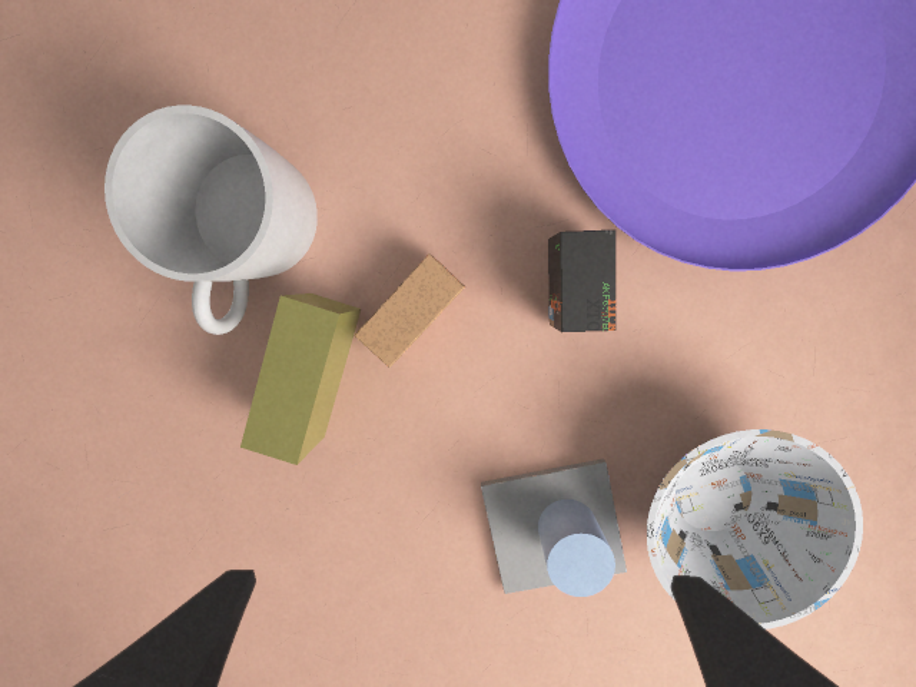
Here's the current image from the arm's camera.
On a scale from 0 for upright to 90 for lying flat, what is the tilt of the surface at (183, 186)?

3°

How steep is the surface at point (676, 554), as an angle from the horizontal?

58°

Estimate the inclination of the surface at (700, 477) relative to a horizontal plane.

0°

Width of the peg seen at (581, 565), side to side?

1.7 inches

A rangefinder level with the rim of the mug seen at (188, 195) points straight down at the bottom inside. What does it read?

3.2 inches

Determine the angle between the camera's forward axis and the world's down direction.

7°

